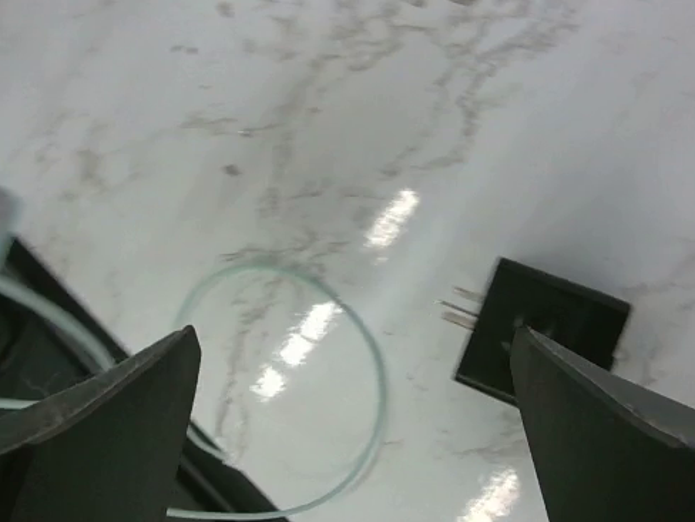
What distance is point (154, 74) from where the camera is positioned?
375mm

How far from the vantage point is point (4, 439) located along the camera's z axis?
8.1 centimetres

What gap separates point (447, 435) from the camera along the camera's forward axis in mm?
301

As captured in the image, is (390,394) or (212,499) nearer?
(390,394)

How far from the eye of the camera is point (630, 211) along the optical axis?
276mm

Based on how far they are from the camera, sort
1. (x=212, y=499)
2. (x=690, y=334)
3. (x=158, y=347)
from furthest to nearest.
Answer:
(x=212, y=499) > (x=690, y=334) > (x=158, y=347)

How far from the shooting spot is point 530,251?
0.955ft

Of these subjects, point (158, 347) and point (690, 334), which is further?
point (690, 334)

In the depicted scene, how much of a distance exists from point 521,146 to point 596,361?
0.409ft

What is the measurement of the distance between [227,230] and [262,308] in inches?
2.16

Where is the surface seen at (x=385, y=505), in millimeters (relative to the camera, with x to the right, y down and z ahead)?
(21, 138, 311)

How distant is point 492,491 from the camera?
0.959 feet

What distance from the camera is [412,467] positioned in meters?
0.307

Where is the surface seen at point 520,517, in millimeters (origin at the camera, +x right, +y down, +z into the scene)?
(91, 134, 287)

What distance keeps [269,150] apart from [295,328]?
11.0 centimetres

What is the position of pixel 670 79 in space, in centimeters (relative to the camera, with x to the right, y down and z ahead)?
(16.1, -9.1, 27.3)

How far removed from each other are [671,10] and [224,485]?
365mm

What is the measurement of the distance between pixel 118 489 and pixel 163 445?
0.022 m

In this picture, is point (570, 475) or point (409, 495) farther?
point (409, 495)

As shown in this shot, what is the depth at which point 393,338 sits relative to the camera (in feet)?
1.027

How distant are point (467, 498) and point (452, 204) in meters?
0.159

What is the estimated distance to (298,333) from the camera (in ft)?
1.091

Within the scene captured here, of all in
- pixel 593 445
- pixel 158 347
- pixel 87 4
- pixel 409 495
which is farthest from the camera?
pixel 87 4
